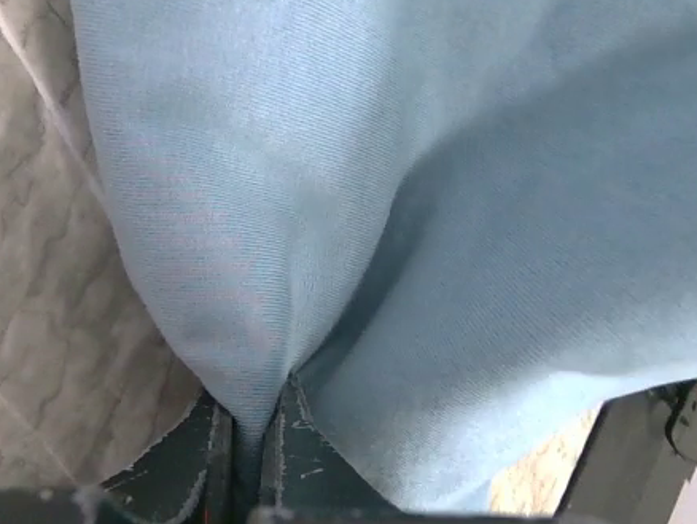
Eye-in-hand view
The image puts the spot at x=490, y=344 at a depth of 14.6 centimetres.
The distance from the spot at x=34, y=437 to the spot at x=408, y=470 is 8.4 centimetres.
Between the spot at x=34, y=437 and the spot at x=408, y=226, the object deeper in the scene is the spot at x=408, y=226.
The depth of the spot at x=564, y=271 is 14.8 centimetres.
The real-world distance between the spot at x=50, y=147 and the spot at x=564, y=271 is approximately 11.4 centimetres.
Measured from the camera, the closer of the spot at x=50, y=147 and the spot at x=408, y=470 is the spot at x=50, y=147.
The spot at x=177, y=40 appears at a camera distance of 11.5 centimetres.
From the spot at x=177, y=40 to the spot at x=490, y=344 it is 9.3 centimetres.
